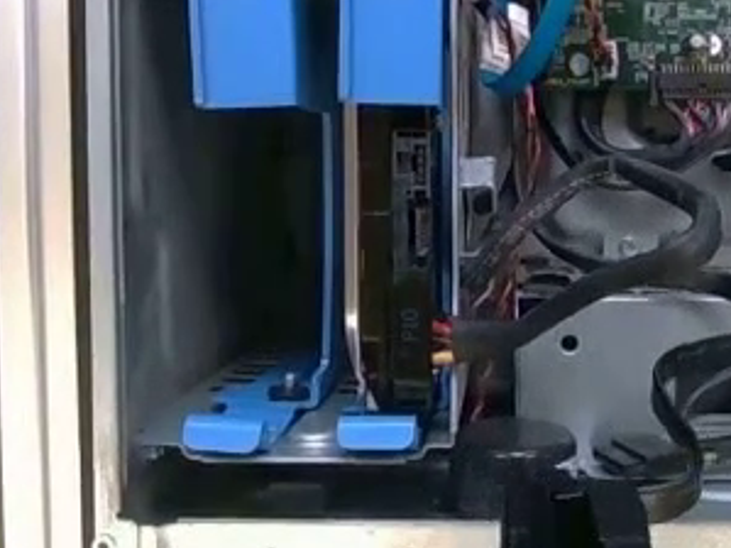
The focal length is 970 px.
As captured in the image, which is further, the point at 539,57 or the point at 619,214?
the point at 619,214

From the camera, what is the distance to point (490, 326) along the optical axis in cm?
20.4

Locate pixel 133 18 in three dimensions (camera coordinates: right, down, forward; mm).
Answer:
(-49, -55, 212)

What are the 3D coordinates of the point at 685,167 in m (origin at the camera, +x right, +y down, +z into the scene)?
(0.107, -0.036, 0.312)

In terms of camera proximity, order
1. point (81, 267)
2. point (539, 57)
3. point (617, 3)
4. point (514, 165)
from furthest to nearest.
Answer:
point (617, 3) → point (514, 165) → point (539, 57) → point (81, 267)

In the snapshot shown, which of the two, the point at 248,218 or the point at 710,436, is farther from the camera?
the point at 248,218

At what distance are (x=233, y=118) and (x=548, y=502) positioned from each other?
0.16 metres

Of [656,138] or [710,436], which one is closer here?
[710,436]

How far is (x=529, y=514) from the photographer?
15.3 centimetres

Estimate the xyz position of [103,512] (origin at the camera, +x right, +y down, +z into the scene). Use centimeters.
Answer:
(-5.2, 4.8, 20.6)

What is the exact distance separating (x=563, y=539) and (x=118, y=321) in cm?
10.3

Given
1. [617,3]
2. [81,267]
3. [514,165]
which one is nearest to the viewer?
[81,267]

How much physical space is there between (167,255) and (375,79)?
0.07 metres

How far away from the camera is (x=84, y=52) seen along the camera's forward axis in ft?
0.65

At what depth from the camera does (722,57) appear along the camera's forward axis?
1.034 ft

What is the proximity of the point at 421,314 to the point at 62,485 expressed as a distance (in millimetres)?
238

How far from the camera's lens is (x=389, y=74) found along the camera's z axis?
0.654ft

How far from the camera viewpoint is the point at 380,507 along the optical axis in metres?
0.20

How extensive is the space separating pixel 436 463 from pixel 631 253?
15.6 cm

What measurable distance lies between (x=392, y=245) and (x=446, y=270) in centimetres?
1.3

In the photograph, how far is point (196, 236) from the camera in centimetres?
25.8

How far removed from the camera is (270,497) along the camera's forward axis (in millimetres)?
206

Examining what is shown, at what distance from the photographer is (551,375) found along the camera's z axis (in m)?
0.26
